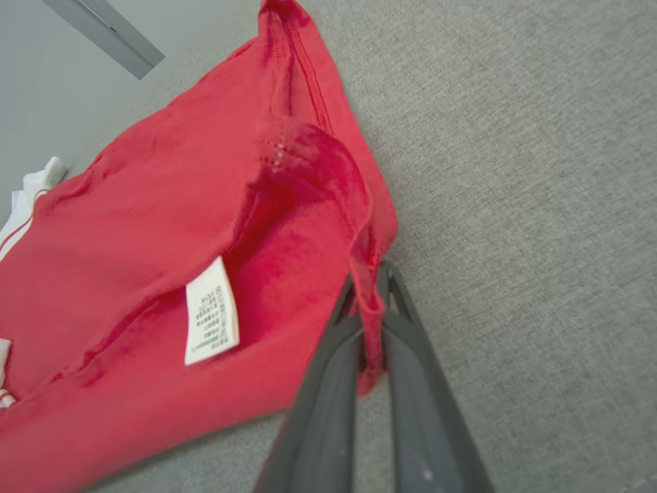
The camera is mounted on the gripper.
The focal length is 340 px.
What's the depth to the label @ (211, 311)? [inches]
6 inches
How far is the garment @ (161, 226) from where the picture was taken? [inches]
8 inches
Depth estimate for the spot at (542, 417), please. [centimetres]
9 centimetres
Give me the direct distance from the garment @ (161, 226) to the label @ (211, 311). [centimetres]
9 centimetres
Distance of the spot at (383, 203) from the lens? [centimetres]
13 centimetres
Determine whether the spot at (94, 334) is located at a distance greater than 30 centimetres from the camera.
no
